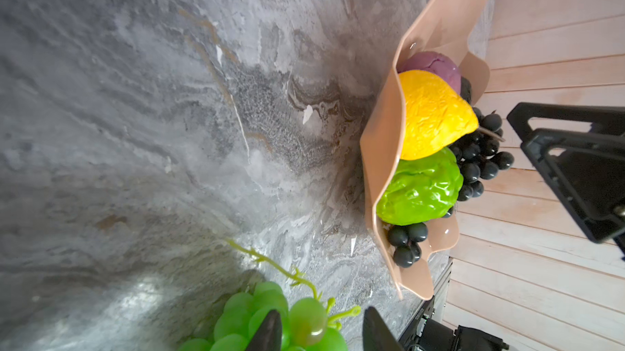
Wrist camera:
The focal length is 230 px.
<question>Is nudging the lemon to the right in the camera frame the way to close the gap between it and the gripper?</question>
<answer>no</answer>
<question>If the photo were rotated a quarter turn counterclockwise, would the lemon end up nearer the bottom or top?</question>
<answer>top</answer>
